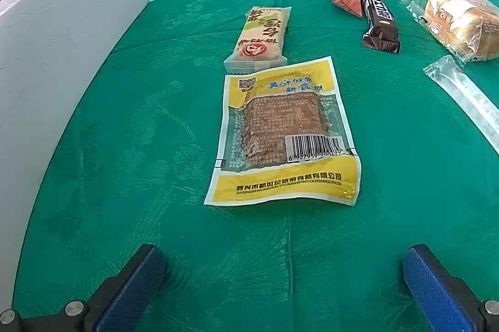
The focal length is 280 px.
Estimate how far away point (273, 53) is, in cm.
17.5
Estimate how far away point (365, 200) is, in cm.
12.7
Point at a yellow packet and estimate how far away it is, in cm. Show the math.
Position in the image: (287, 143)
Edge pixels: (220, 131), (349, 130)
Span in pixels = √((349 - 220)² + (131 - 130)²) = 129 px
Actual span ≈ 6.7 cm
Depth = focal length · actual span / span in pixels = 280 · 6.7 / 129 = 14.5 cm
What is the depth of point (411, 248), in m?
0.103
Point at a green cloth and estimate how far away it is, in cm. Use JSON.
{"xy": [282, 329], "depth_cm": 9.5}
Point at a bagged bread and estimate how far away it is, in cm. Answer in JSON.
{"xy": [465, 23], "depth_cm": 18.0}
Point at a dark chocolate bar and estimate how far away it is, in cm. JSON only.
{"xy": [381, 35], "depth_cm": 20.1}
